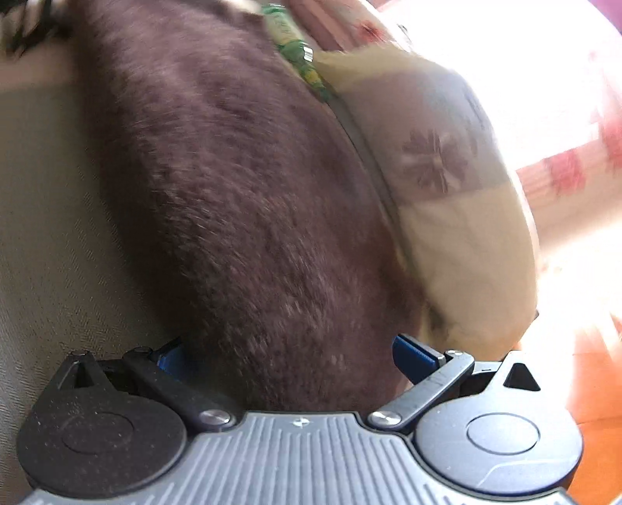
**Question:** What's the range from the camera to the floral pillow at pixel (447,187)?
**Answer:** 0.380 meters

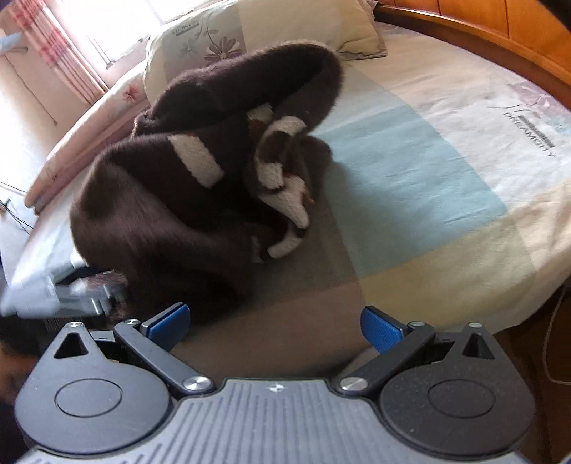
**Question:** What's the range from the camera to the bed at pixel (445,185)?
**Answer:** 0.236 meters

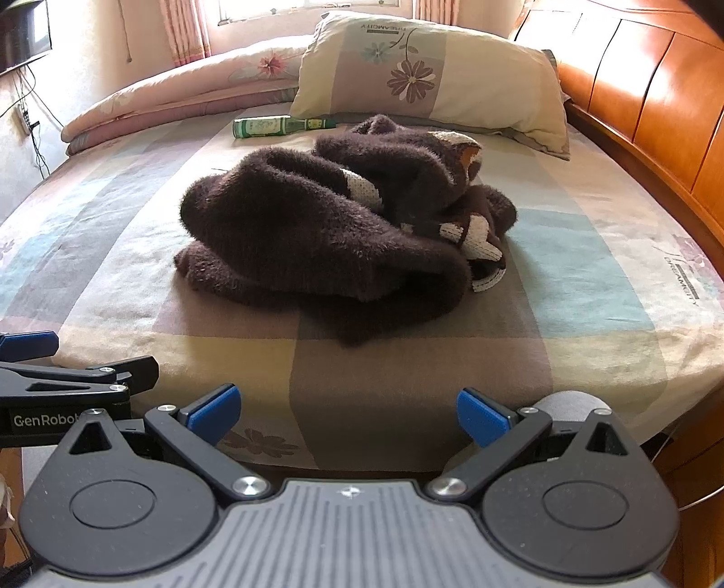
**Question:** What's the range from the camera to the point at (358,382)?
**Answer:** 0.283 meters

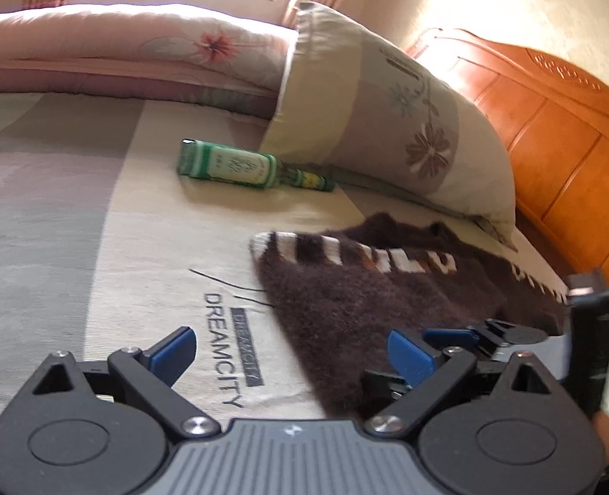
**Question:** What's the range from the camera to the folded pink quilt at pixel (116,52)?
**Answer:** 0.443 meters

